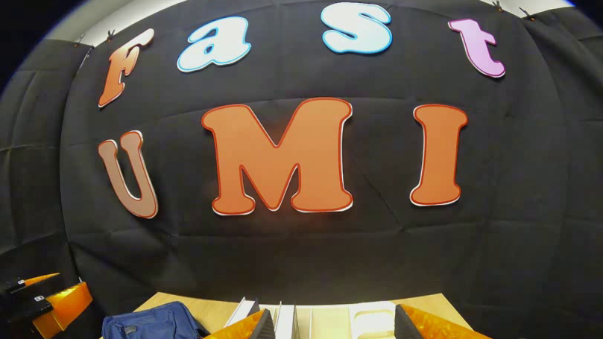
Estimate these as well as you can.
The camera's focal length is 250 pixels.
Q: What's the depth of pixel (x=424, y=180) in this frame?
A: around 22.0 in
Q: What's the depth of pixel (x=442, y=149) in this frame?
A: around 21.6 in
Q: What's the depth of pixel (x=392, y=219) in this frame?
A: around 22.7 in
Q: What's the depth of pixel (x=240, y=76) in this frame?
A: around 21.6 in
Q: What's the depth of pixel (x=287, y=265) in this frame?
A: around 23.9 in
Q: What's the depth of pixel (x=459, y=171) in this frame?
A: around 22.0 in
